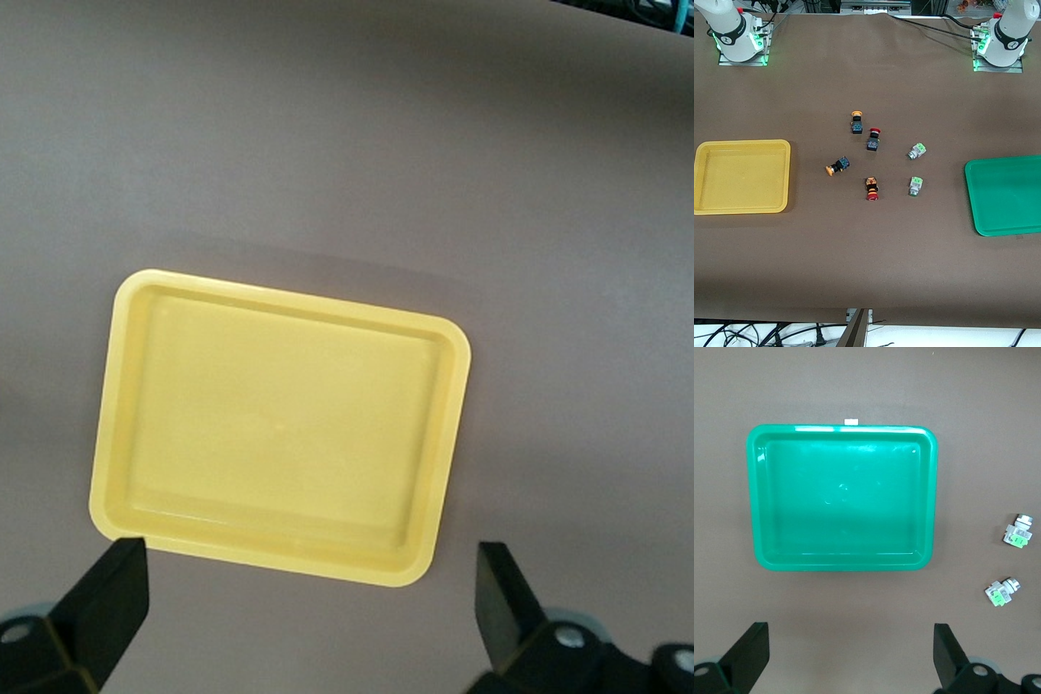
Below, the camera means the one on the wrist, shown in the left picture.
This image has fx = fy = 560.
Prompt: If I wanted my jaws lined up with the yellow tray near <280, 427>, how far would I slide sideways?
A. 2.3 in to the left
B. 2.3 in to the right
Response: A

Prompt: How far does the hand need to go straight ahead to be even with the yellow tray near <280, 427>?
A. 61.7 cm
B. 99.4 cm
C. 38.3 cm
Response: C

